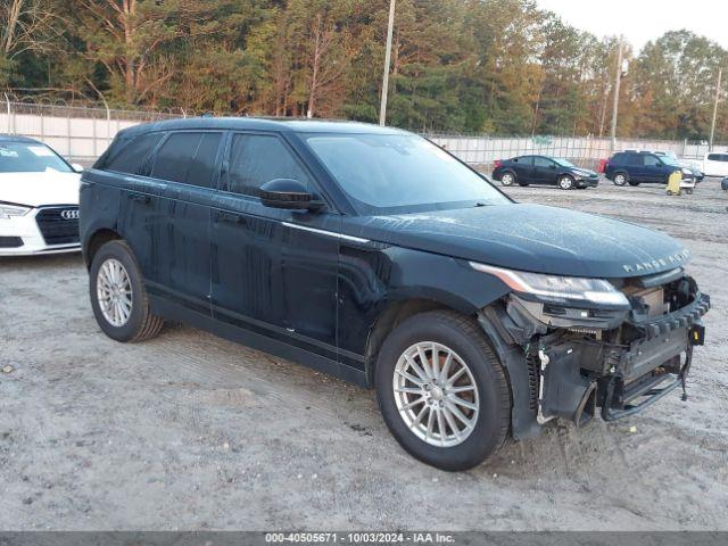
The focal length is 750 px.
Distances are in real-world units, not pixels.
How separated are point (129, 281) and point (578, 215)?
3.39 metres

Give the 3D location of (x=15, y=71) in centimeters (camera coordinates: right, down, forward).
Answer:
(-2075, -1201, 4453)

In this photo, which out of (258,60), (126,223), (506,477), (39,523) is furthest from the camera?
(258,60)

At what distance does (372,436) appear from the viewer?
4.36 meters

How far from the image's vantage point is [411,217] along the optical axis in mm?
4242

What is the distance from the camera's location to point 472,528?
3.42m

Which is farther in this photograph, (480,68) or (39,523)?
(480,68)

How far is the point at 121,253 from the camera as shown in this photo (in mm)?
5824

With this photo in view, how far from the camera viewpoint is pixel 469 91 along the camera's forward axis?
70.2 m

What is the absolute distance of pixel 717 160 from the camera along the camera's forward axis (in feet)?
136

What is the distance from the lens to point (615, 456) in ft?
13.8

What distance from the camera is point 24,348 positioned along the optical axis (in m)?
5.78

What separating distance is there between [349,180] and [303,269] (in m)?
0.62

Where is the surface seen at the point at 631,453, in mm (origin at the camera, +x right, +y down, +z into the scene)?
(1520, 1023, 4246)

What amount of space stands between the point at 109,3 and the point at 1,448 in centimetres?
4735

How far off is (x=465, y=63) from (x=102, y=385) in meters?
62.2

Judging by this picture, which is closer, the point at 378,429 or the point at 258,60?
the point at 378,429

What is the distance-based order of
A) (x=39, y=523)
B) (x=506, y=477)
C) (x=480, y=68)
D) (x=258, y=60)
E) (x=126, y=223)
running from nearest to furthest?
(x=39, y=523) < (x=506, y=477) < (x=126, y=223) < (x=258, y=60) < (x=480, y=68)

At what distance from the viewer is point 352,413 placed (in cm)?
469

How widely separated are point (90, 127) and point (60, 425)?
29.9 m

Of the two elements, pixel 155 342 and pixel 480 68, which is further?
pixel 480 68

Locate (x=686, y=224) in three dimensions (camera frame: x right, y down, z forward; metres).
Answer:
(7.55, -1.13, 17.53)

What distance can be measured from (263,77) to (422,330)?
48499 millimetres
